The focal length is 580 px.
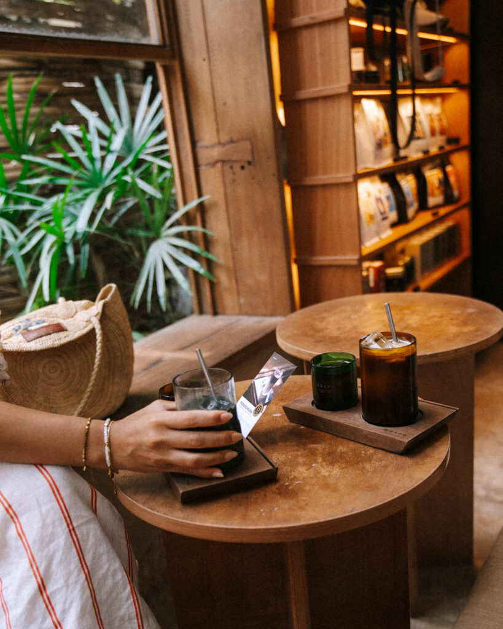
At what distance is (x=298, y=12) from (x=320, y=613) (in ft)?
7.25

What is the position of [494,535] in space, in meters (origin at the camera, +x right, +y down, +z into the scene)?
(0.82, 0.74, 1.96)

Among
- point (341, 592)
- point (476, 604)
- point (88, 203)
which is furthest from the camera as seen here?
point (88, 203)

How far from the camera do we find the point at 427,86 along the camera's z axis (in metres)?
3.30

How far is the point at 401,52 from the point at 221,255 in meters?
1.68

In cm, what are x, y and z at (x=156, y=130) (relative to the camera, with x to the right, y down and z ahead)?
(-56, -108, 343)

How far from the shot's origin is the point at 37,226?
273 centimetres

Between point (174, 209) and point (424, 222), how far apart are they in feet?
4.73

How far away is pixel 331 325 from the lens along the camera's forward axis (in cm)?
175

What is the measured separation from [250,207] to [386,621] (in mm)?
1716

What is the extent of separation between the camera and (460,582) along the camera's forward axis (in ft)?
5.86

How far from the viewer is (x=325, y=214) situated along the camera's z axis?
262 cm

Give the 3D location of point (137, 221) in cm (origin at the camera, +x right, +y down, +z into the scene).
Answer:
(-67, -54, 339)

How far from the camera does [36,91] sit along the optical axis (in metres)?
3.01

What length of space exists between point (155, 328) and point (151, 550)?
1.75 metres

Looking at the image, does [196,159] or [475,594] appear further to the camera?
[196,159]

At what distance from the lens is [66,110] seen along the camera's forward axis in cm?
312

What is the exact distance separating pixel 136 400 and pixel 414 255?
2.02 metres

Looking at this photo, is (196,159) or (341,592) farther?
(196,159)

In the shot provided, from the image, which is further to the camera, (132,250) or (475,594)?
(132,250)

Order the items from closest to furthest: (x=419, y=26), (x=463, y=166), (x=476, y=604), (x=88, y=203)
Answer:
(x=476, y=604), (x=88, y=203), (x=419, y=26), (x=463, y=166)

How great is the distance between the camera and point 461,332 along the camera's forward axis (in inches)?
61.6

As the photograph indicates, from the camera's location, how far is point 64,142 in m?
3.10
